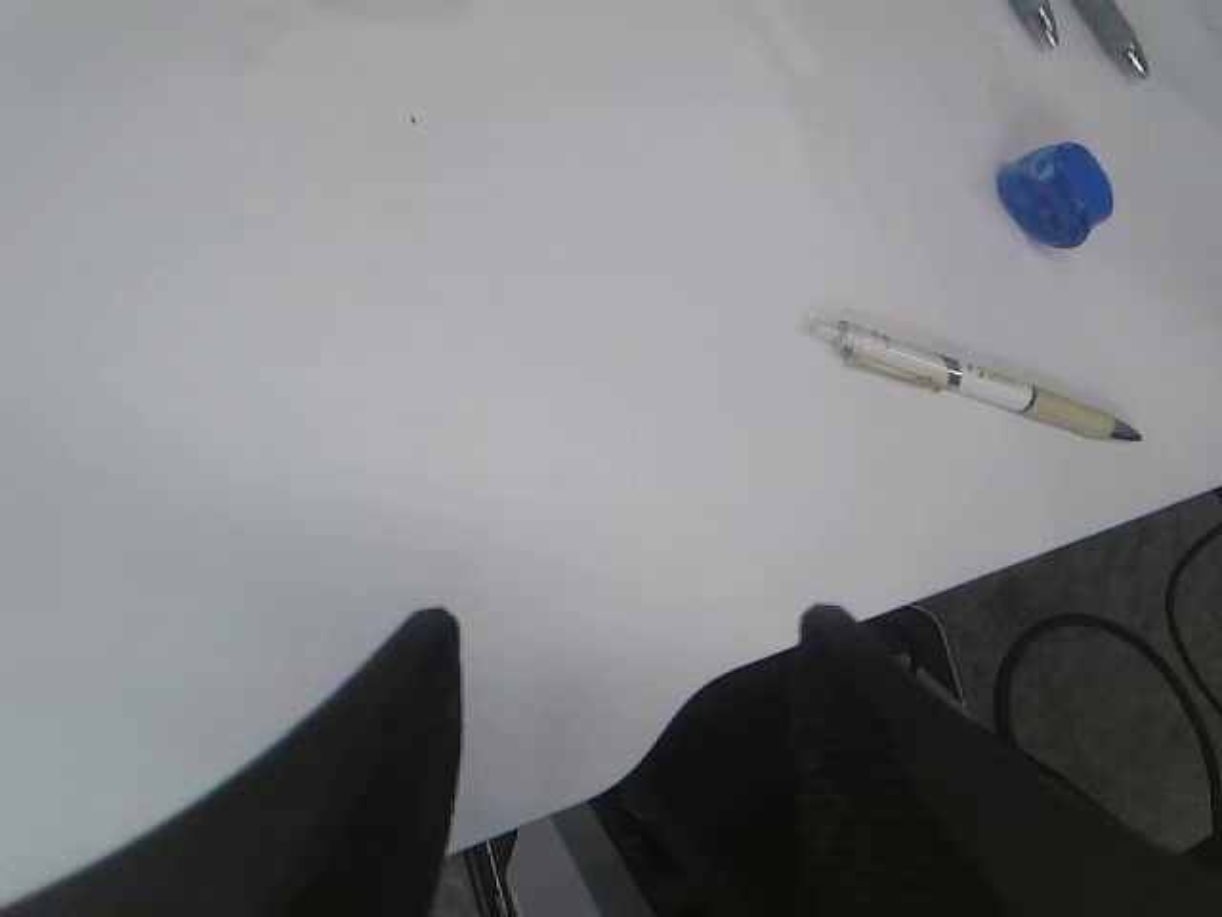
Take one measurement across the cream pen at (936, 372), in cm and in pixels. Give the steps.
True size ≈ 14.7 cm
Endpoints: (809, 330), (1139, 440)
Size in pixels = sqrt((1139 - 809)^2 + (440 - 330)^2) = 348 px
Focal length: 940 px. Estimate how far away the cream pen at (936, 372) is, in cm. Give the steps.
Depth = focal length * true size / size in pixels = 940 * 14.7 / 348 = 39.7 cm
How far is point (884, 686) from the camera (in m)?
0.095
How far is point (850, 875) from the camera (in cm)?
9.9
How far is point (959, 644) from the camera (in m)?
1.158
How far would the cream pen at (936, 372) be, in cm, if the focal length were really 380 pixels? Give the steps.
Depth = focal length * true size / size in pixels = 380 * 14.7 / 348 = 16.1 cm
